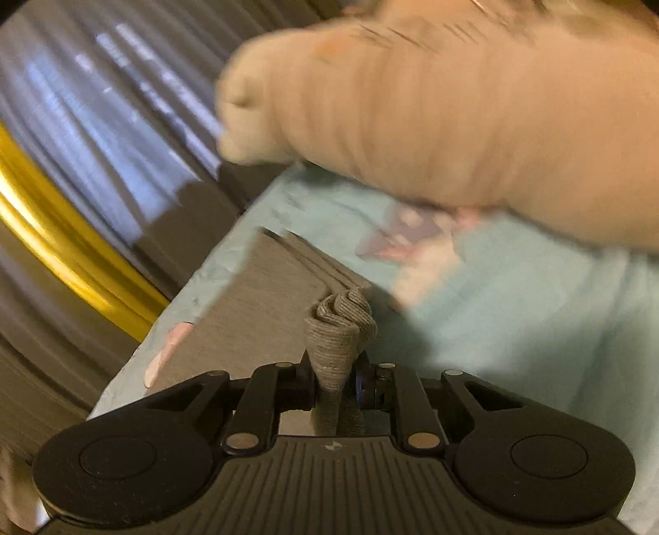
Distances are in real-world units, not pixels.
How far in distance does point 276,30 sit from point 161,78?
55.6 centimetres

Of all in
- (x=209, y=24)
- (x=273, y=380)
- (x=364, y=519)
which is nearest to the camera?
(x=364, y=519)

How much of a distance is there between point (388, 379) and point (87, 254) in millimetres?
1405

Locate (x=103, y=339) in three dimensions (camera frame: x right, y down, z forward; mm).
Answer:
(-1086, 310, 1157)

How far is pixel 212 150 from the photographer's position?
117.4cm

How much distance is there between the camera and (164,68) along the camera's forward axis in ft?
3.027

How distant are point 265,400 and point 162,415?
27mm

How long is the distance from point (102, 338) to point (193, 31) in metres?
1.461

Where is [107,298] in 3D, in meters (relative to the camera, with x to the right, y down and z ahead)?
(-0.999, 0.107, 1.116)

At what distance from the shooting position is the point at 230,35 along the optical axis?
97.7 centimetres

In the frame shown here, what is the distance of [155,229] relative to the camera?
1.176 metres

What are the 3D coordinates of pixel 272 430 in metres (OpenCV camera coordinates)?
(-0.013, 0.035, 0.062)

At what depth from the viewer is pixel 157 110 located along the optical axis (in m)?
0.994

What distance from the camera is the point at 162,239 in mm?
1203

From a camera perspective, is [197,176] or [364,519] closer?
[364,519]

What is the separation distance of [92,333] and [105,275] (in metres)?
0.320

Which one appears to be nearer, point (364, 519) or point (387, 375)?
point (364, 519)

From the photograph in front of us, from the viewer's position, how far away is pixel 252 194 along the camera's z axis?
1312 millimetres

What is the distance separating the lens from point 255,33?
1016 millimetres

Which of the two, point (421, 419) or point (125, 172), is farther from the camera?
point (125, 172)

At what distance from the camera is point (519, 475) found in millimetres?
40

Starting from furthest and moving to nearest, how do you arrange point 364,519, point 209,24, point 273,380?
point 209,24
point 273,380
point 364,519

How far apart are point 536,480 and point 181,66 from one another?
4.742 ft
